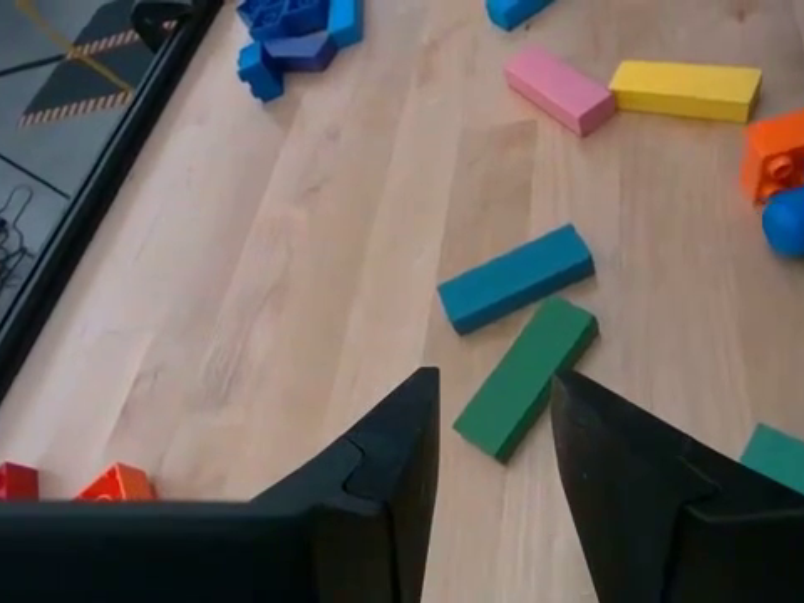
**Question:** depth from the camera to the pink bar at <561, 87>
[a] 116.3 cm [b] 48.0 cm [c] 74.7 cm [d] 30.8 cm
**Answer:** d

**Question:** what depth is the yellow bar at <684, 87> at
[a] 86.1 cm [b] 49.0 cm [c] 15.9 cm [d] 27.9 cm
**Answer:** d

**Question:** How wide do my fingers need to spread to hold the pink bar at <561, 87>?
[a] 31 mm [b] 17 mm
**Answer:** a

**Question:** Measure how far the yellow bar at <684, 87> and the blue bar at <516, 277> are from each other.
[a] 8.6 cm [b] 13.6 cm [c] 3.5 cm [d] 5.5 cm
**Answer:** b

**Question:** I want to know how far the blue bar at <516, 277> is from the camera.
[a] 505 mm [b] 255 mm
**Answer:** b

